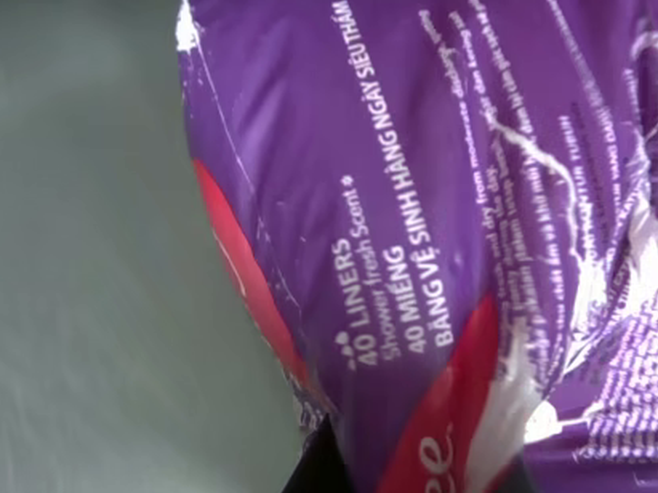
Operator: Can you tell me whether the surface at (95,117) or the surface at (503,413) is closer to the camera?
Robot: In the depth comparison of the surface at (95,117) and the surface at (503,413), the closer one is the surface at (503,413).
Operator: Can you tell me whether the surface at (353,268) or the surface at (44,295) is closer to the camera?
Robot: In the depth comparison of the surface at (353,268) and the surface at (44,295), the closer one is the surface at (353,268).
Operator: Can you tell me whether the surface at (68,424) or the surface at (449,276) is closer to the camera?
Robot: In the depth comparison of the surface at (68,424) and the surface at (449,276), the closer one is the surface at (449,276).
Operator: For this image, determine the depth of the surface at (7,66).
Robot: The estimated depth of the surface at (7,66) from the camera is 4.5 inches.
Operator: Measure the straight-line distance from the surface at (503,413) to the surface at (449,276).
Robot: The estimated distance from the surface at (449,276) to the surface at (503,413) is 0.9 inches.
